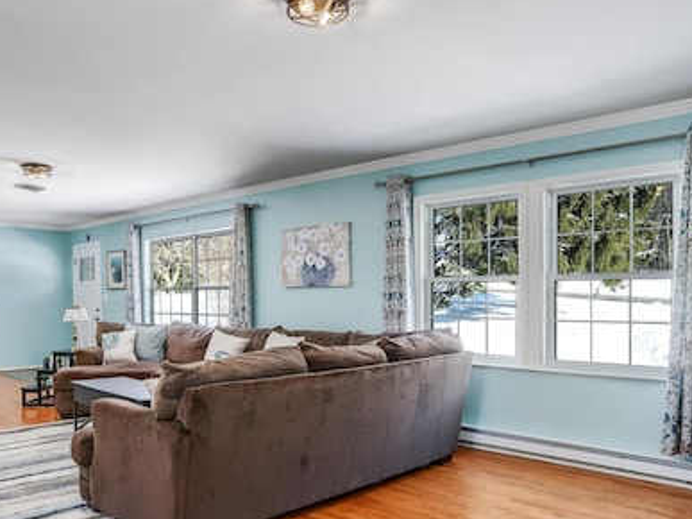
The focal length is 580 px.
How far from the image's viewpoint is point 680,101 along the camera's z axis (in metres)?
4.00

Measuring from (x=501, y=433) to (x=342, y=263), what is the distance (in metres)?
2.09

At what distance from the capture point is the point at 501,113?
4.16 meters

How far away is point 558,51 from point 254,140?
2324mm

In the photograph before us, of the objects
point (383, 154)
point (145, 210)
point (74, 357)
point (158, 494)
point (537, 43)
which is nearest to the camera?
point (158, 494)

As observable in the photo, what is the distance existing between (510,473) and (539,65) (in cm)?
265

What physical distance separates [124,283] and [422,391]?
19.5 feet

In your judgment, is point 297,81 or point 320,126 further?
point 320,126

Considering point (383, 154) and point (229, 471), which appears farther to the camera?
point (383, 154)

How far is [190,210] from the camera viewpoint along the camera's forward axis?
7.33m

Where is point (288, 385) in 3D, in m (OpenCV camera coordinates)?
(-0.30, 0.66, 2.97)

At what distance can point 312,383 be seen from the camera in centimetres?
311

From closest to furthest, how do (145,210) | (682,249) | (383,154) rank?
(682,249) → (383,154) → (145,210)

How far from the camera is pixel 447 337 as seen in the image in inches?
175

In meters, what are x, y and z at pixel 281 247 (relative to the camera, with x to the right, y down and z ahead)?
(-0.71, -0.12, 6.21)

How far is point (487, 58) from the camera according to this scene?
321 centimetres

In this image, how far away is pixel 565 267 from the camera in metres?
4.51

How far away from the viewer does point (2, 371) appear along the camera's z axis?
8659mm

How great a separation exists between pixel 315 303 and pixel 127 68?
3.24 m

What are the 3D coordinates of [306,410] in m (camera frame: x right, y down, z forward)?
(-0.22, 0.82, 3.08)

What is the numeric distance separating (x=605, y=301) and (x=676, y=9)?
2156 mm

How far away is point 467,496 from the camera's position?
11.8 ft

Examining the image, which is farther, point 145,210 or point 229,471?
point 145,210
